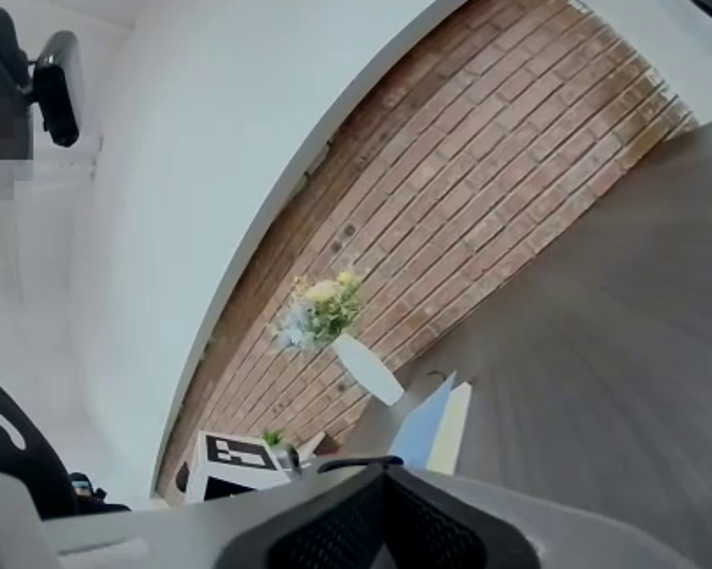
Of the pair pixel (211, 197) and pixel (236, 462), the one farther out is pixel (211, 197).
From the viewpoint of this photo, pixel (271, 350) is 1.076 m away.
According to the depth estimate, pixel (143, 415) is 1.598 m from the camera.
